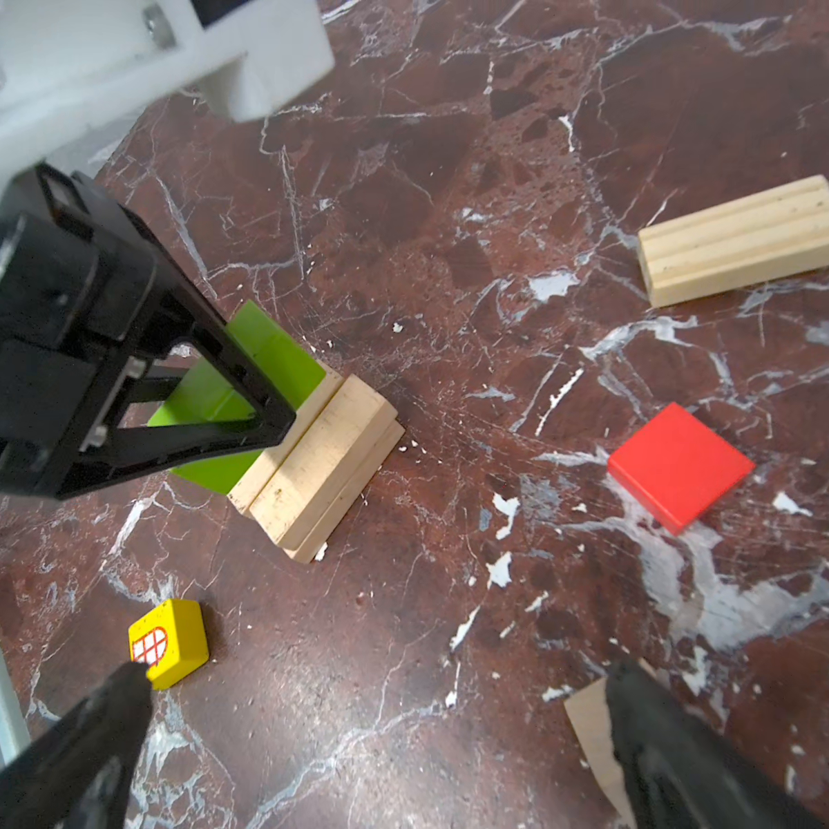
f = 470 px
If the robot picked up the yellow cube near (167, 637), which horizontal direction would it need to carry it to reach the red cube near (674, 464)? right
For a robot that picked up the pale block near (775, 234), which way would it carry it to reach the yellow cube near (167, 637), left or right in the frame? left
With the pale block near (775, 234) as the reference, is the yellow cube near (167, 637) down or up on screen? down
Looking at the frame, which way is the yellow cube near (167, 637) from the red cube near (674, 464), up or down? down
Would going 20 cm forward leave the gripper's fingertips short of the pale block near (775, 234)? No
